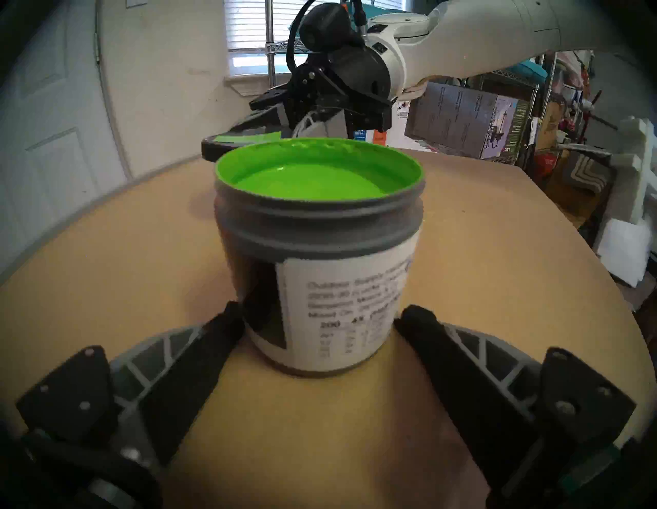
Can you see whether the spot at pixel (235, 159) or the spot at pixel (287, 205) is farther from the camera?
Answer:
Farther: the spot at pixel (235, 159)
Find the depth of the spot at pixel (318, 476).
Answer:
The spot at pixel (318, 476) sits about 2.8 inches away.
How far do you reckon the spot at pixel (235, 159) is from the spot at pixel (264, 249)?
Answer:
Just about 1.5 inches.
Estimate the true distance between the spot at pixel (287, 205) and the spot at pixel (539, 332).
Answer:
I get 5.8 inches.
